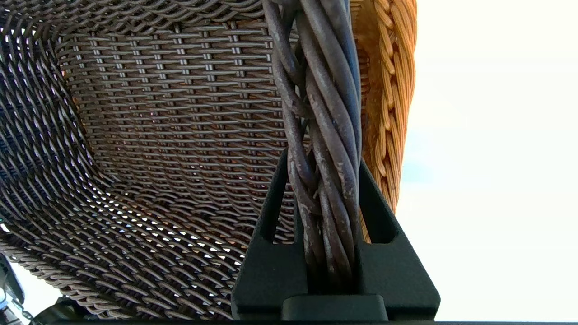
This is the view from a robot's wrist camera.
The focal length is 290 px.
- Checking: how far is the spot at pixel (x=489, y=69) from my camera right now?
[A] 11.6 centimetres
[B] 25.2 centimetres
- B
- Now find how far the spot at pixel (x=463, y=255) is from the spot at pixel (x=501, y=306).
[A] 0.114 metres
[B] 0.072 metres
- B
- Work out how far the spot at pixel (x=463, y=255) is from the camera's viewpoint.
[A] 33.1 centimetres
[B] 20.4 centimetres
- A
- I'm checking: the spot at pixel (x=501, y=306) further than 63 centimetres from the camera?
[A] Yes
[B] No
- B
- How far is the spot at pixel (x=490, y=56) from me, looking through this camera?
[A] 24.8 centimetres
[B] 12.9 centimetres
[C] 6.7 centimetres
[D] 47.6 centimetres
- A
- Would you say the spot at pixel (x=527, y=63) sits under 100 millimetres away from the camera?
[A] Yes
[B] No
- B
